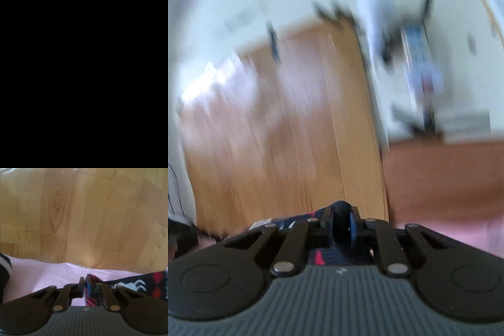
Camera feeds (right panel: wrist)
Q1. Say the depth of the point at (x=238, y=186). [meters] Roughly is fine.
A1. 0.46 meters.

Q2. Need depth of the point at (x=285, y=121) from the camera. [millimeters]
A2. 397 millimeters.

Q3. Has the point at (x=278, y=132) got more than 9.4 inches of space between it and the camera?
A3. Yes.

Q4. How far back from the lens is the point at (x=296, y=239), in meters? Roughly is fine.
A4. 0.08 meters.

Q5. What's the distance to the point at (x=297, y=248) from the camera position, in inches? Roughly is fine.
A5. 3 inches.

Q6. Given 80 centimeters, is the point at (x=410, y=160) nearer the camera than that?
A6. Yes.

